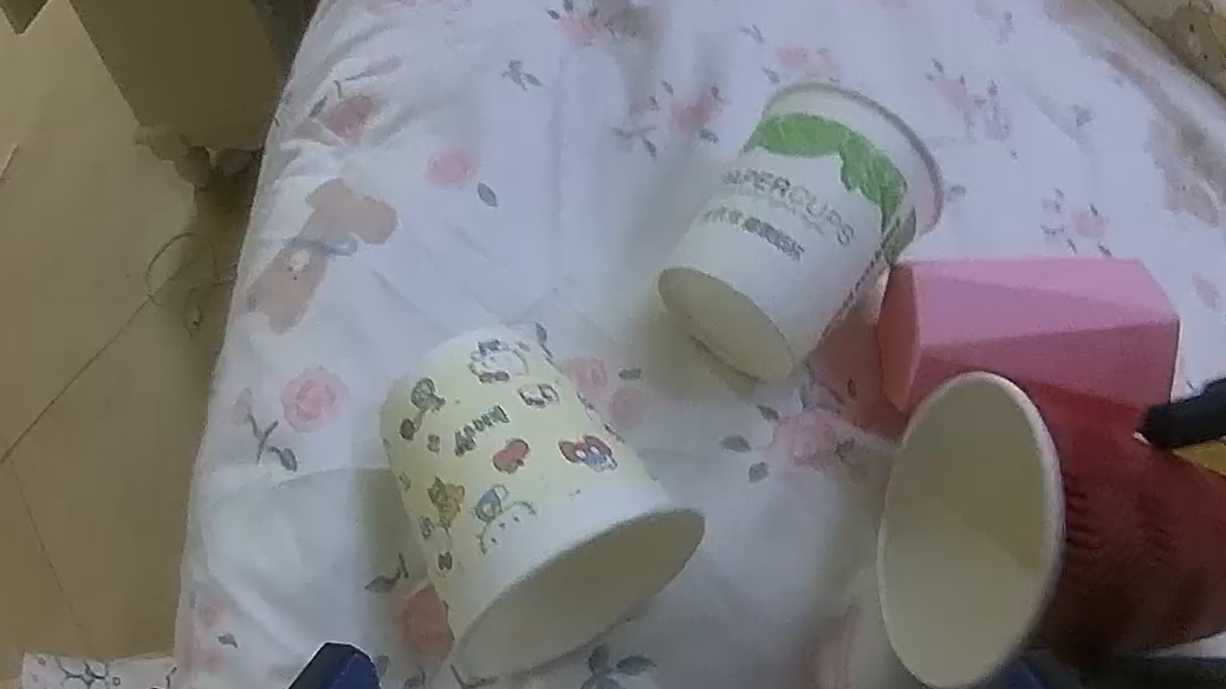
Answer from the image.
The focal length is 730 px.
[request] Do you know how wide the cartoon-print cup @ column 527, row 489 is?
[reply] 0.058 meters.
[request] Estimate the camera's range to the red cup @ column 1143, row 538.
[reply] 0.161 meters.
